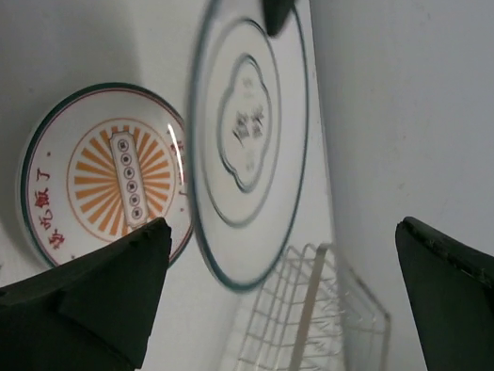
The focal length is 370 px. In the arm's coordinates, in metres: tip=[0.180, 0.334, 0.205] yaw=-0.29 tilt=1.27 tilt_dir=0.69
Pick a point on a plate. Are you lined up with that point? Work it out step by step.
Plate: pixel (103, 172)
Spot straight below the gripper: (24, 213)
Error right in the picture ≈ 0.067 m
Error up in the picture ≈ 0.031 m
Picture right, in the arm's axes = (cos(yaw), sin(yaw)) = (cos(-0.29), sin(-0.29)) = (0.958, -0.286)
Picture up, in the arm's axes = (-sin(yaw), cos(yaw)) = (0.286, 0.958)
Move = error right × picture right + error up × picture up = 0.067 × (0.958, -0.286) + 0.031 × (0.286, 0.958) = (0.073, 0.011) m
Target = tip + move = (0.180, 0.334) + (0.073, 0.011) = (0.253, 0.345) m
Length of the move = √(0.073² + 0.011²) = 0.074 m
Lined up (within 0.02 m)? 0.074 ≥ 0.02, so no
